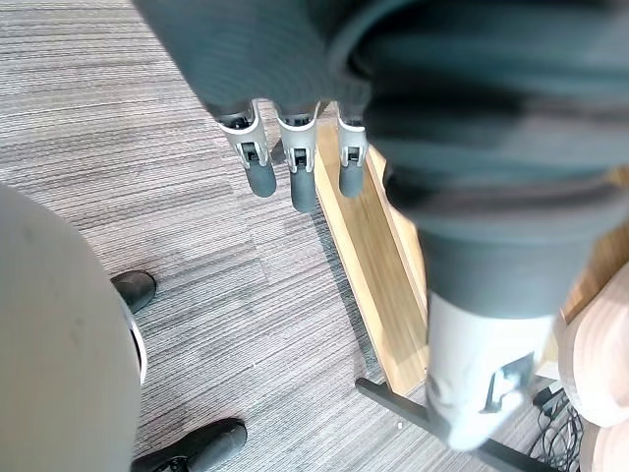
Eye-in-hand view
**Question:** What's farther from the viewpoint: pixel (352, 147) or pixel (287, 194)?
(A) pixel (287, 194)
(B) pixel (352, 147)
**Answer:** A

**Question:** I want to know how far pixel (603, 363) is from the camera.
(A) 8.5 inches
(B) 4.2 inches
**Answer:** A

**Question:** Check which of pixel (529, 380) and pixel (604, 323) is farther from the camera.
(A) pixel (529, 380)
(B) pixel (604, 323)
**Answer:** B

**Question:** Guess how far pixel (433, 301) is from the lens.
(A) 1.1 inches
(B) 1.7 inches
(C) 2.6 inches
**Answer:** C

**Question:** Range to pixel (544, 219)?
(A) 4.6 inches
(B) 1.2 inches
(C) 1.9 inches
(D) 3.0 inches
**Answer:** C

